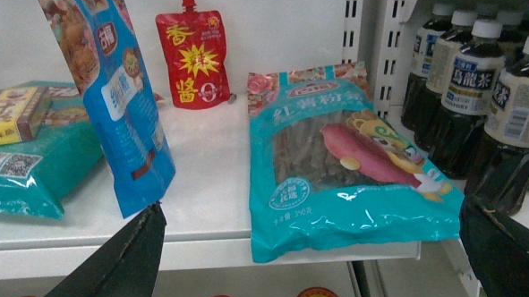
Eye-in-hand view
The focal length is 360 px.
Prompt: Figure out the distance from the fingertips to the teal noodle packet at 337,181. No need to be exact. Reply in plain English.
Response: Something like 25 cm.

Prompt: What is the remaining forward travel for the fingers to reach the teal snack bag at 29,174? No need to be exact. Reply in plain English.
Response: Something like 20 cm.

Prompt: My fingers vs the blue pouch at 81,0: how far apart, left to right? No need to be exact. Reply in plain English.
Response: Approximately 17 cm left.

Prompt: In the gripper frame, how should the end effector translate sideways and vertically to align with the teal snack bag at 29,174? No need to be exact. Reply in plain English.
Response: The sideways and vertical offset from the gripper's axis to the teal snack bag at 29,174 is 24 cm left and 13 cm down.

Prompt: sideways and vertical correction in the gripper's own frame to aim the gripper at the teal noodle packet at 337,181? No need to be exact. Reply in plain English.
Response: Move the gripper 5 cm right and 14 cm down.

